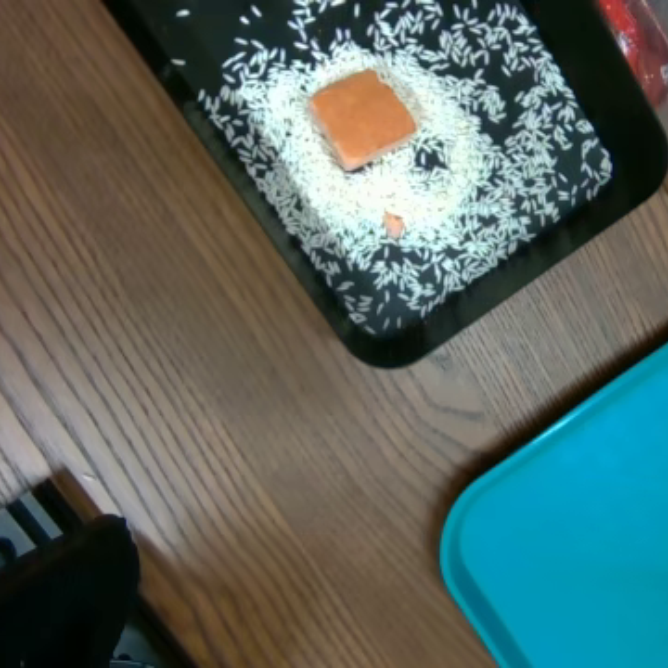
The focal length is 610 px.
In camera coordinates, the black tray has a depth of 28.4 cm.
The black tray @ column 167, row 36 and the orange cube @ column 357, row 108 sit about 9.8 cm from each other.
To grasp the orange cube @ column 357, row 108, the gripper must open about 3.9 cm.
